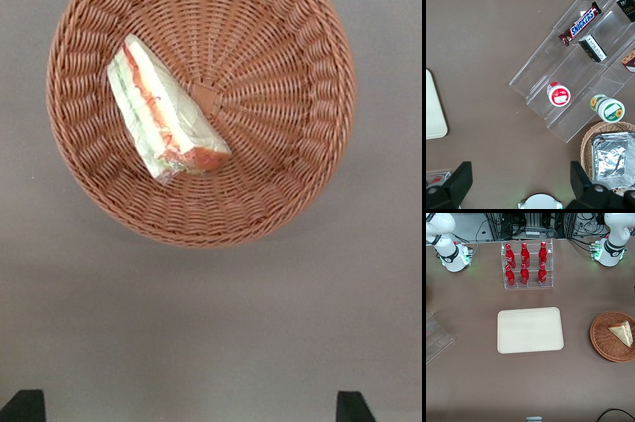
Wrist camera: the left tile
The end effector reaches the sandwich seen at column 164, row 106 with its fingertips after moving 4.5 centimetres left, 12.2 centimetres up and 28.8 centimetres forward.
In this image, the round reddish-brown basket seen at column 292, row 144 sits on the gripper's right.
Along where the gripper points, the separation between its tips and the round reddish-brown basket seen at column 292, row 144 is 37.7 centimetres.
